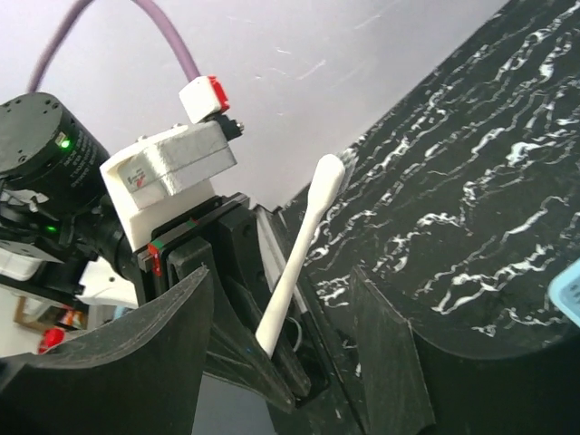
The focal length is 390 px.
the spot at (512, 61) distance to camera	24 in.
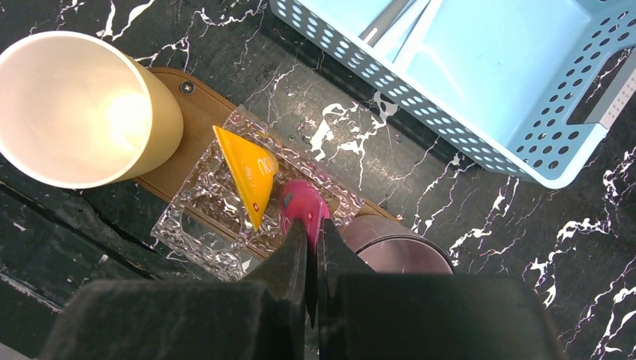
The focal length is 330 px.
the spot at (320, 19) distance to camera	9 in.
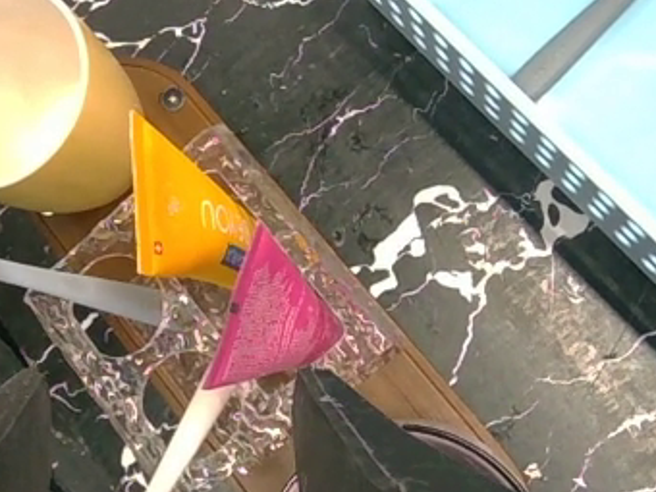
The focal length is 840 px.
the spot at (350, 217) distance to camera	16 in.
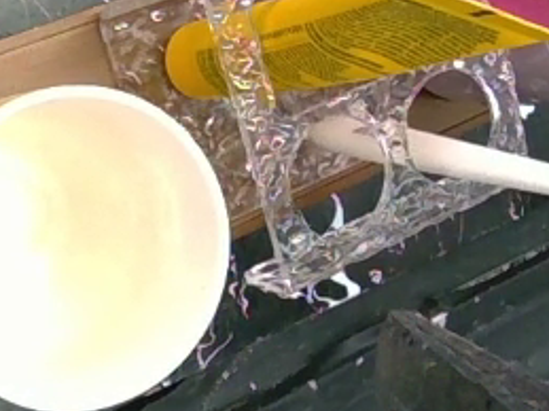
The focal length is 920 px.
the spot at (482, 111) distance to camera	12 in.
